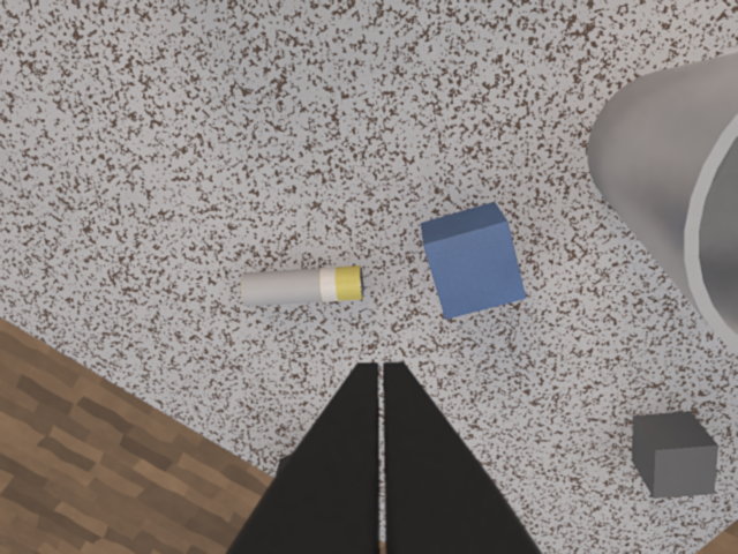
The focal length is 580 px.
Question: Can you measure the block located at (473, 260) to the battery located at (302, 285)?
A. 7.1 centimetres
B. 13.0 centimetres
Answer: A.

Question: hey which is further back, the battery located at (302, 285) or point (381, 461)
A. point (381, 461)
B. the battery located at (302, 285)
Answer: A.

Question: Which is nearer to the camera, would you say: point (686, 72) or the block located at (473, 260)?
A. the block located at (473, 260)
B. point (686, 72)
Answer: B.

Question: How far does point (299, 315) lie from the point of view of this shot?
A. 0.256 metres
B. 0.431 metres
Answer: A.

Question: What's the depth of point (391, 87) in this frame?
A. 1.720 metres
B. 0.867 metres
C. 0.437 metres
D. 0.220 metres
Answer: D.

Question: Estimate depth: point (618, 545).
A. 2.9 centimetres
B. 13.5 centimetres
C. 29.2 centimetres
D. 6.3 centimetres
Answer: C.

